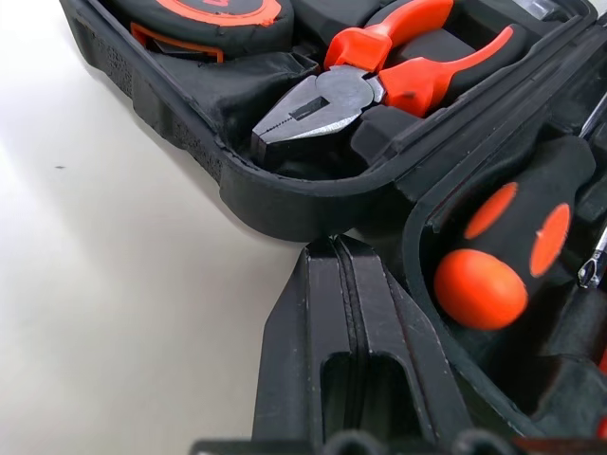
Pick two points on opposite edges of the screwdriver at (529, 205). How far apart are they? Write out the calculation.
True span: about 2.1 cm
Opposite edges: (503, 187), (567, 233)
Span in pixels = sqrt((567 - 503)^2 + (233 - 187)^2) = 79 px
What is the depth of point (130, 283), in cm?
9.5
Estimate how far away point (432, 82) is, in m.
0.116
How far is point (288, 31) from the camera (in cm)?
13.0
